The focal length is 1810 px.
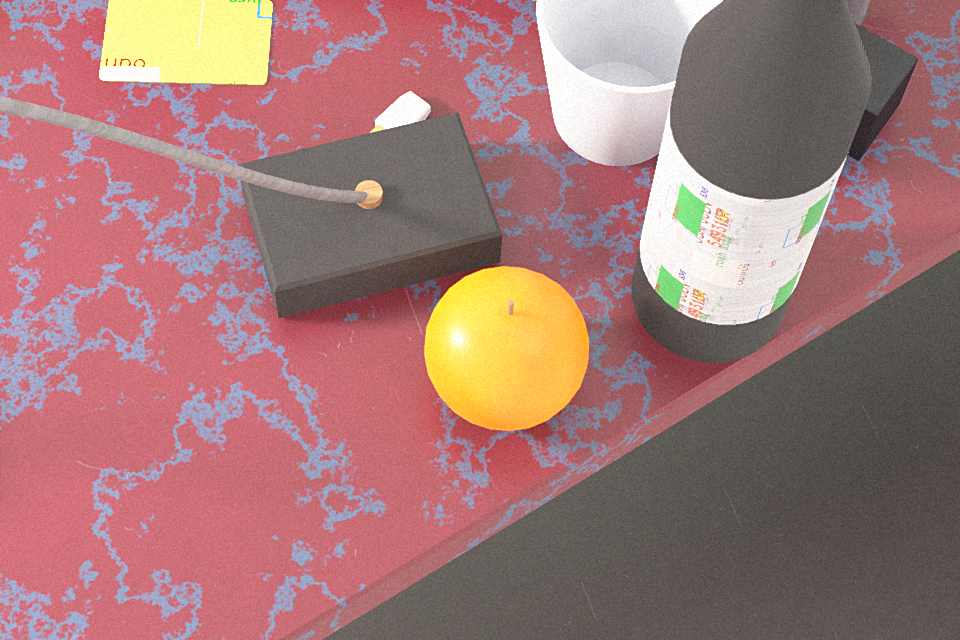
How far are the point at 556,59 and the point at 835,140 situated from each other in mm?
179

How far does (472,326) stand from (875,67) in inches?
10.12

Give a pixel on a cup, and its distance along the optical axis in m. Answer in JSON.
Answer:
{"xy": [616, 58], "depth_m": 0.938}

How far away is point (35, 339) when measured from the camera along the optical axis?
86.0 centimetres

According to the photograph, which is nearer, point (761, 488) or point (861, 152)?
point (861, 152)

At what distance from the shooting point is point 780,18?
0.67 m

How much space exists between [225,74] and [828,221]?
31.6 cm

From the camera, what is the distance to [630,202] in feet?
2.97

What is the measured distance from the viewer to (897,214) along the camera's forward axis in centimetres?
90.8

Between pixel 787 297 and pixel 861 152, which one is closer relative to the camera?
pixel 787 297

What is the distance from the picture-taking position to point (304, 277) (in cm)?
84.6

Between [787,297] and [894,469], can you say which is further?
[894,469]

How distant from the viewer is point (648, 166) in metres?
0.92

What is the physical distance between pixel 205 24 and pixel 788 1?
1.274ft

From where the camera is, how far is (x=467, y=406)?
2.646ft

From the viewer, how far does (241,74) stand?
0.93 m

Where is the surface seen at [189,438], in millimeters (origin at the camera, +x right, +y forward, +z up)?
(-135, 839, -55)

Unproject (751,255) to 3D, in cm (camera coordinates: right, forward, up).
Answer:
(11.6, 77.3, 2.8)
